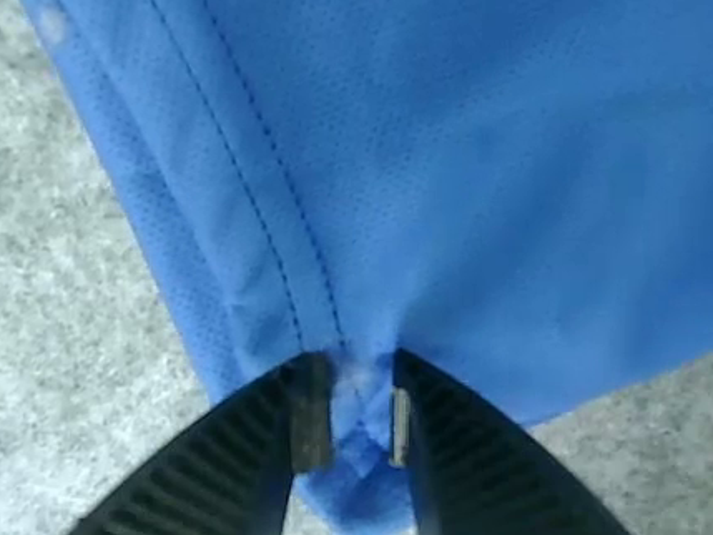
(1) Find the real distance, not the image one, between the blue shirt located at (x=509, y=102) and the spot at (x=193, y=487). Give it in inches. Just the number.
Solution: 2.6
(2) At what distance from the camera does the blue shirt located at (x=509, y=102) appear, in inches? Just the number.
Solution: 4.1
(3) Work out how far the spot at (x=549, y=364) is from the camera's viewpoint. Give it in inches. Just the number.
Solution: 5.1
